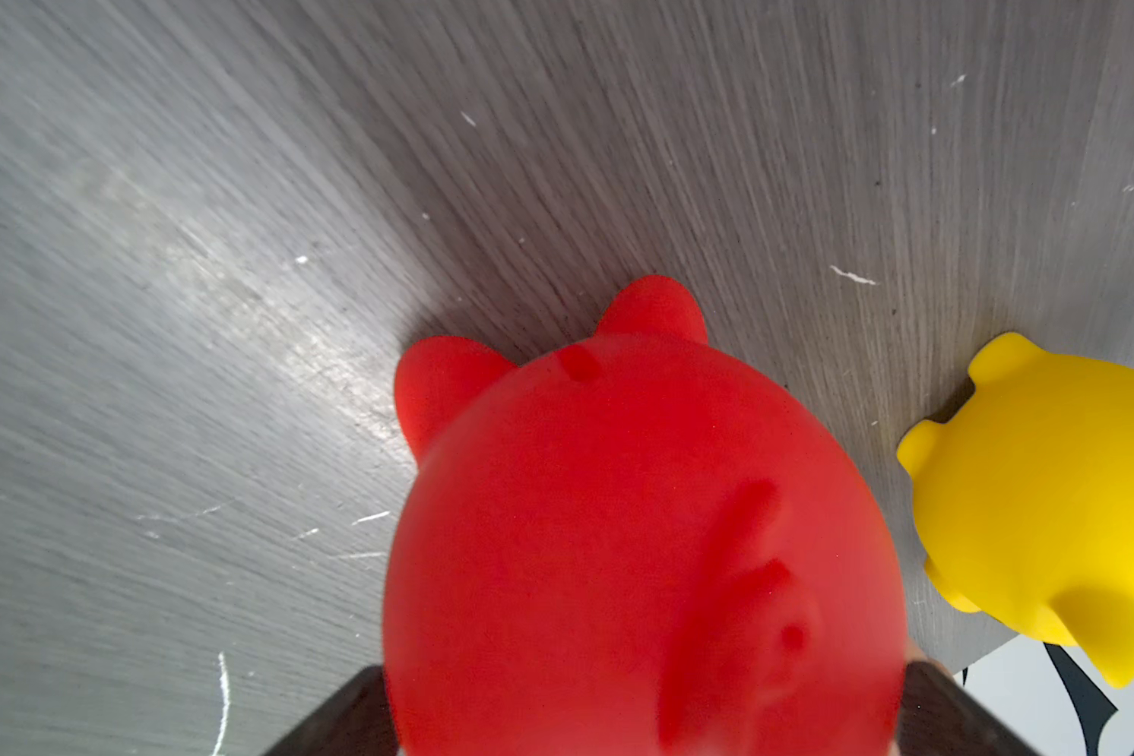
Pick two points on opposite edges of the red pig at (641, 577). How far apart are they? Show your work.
True size ≈ 8.8 cm
Edges: (387, 577), (898, 577)
Size in pixels = 898 - 387 = 511 px
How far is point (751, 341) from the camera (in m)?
0.170
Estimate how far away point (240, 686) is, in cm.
18.0
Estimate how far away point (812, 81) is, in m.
0.125
